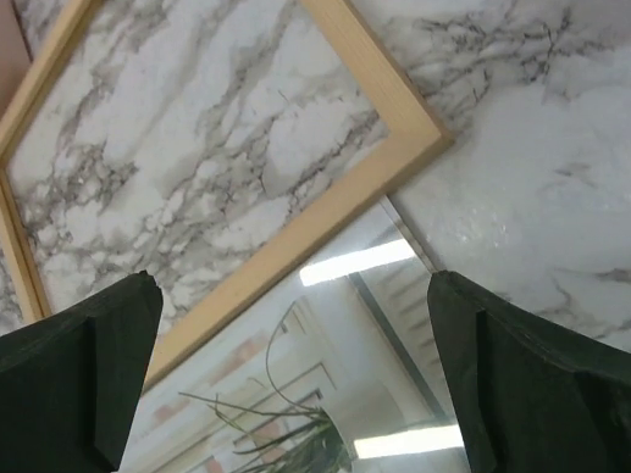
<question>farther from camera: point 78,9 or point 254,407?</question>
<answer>point 78,9</answer>
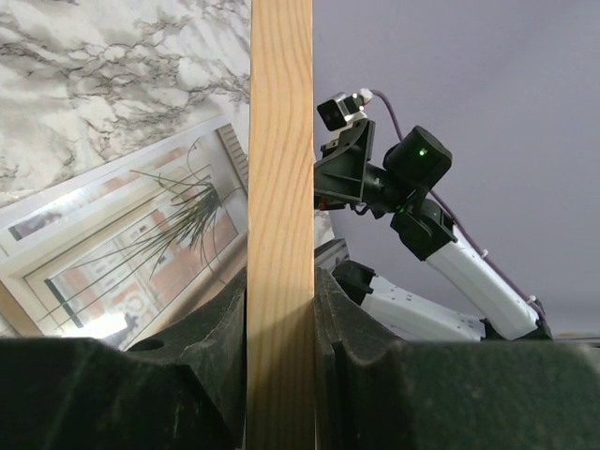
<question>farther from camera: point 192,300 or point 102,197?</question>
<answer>point 192,300</answer>
